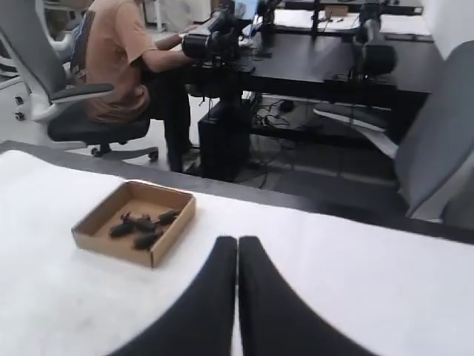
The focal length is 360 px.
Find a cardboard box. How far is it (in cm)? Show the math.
Location: (138, 198)
Edges: (93, 209), (180, 233)
Apparent size = √((180 - 93)² + (233 - 209)²) = 90 px
Actual size ≈ 16.0 cm
Depth = focal length · actual size / apparent size = 360 · 16.0 / 90 = 64.0 cm
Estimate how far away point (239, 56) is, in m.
1.566
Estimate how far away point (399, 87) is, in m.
1.286
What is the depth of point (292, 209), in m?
0.687
